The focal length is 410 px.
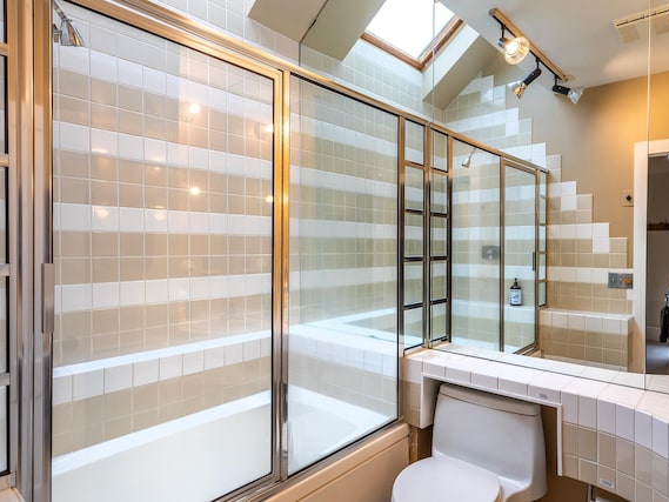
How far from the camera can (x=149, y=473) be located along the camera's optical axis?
179 cm

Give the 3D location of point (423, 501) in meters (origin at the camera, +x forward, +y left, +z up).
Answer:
(1.51, -0.33, -0.93)

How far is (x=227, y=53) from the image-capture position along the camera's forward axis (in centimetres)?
146

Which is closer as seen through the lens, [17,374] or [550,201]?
[17,374]

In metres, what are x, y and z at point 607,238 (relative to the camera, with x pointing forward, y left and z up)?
(1.98, -1.33, 0.06)

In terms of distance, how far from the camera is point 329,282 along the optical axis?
81.6 inches

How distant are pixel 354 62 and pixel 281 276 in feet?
5.17

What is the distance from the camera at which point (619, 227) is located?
76.3 inches

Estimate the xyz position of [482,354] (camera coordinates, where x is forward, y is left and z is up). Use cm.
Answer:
(210, -77, -53)

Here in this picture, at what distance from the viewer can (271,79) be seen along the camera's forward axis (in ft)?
5.43

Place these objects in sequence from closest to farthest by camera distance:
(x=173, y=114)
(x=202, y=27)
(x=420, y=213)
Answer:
(x=202, y=27)
(x=173, y=114)
(x=420, y=213)

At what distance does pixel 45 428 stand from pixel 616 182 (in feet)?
7.89

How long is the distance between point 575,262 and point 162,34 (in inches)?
82.9

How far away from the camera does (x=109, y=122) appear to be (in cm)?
167

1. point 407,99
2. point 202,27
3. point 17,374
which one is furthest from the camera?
point 407,99

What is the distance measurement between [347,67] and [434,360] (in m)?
1.77

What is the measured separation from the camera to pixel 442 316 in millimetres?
2384

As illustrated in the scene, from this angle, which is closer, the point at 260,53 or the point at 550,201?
the point at 260,53

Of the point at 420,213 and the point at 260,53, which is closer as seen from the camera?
the point at 260,53

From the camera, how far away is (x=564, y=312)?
2.15 metres

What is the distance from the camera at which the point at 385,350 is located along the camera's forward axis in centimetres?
211

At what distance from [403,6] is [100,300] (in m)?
2.37

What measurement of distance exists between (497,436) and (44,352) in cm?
167
